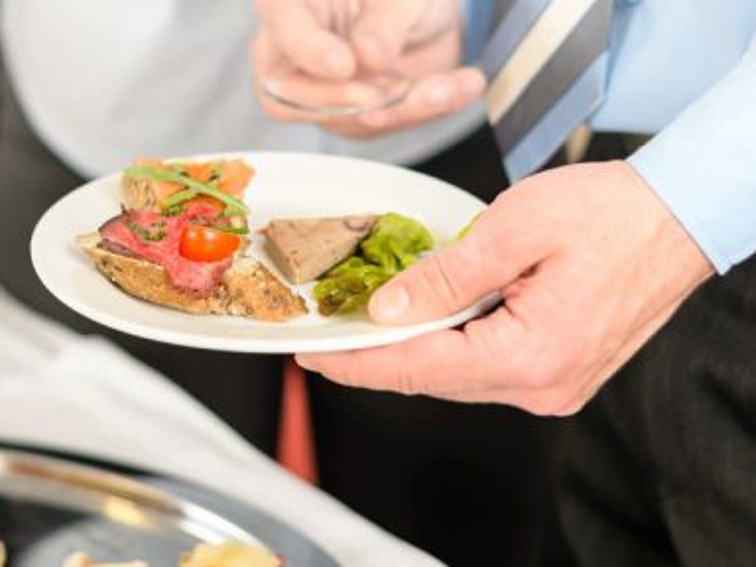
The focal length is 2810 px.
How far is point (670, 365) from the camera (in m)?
1.390
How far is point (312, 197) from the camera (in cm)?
123.5
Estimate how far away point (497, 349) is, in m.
1.140
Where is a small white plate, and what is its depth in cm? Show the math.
Position in the image: (264, 201)
Edges: (38, 274), (481, 209)
Apparent span = sqrt((481 - 38)^2 + (274 - 209)^2) = 448 px
Real span: about 19.1 cm
Distance = focal length * real span / apparent span = 2810 * 19.1 / 448 = 119.8 cm
